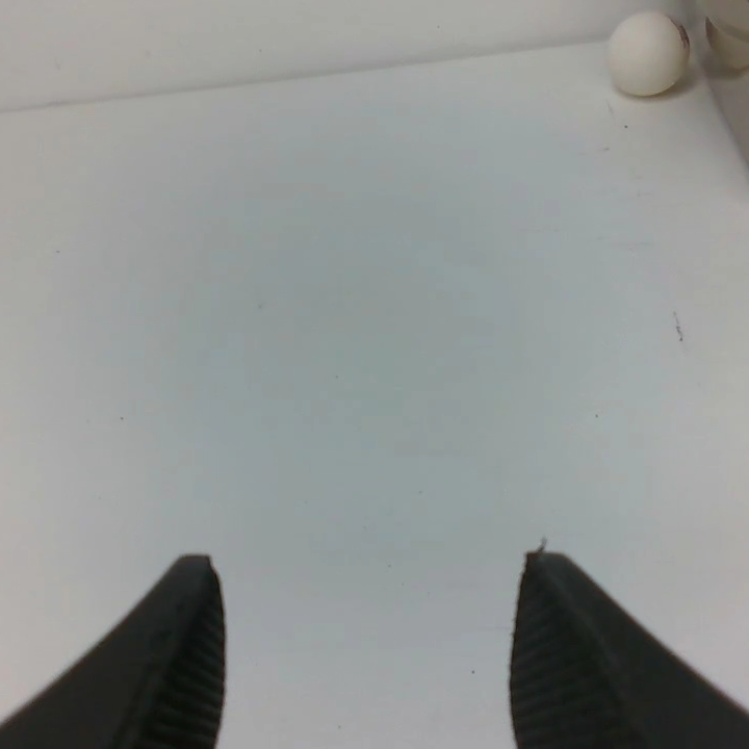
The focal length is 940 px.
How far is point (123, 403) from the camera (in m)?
0.374
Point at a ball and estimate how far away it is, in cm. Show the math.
Position in the image: (647, 45)
Endpoints: (608, 54), (688, 54)
Size in the image = 688 − 608 = 80 px
Physical size ≈ 3.9 cm
Depth = focal length × physical size ÷ size in the image = 940 × 3.9 ÷ 80 = 45.8 cm
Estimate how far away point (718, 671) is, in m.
0.255
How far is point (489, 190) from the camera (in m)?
0.454
